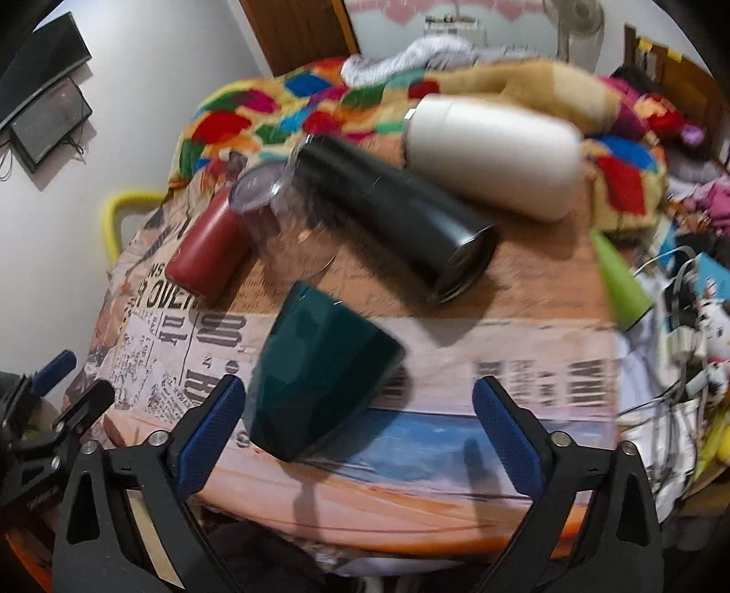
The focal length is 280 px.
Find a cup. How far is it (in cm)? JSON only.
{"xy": [320, 370], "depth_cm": 12.1}
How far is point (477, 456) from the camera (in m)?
0.135
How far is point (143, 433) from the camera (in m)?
0.203
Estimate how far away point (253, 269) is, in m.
0.253
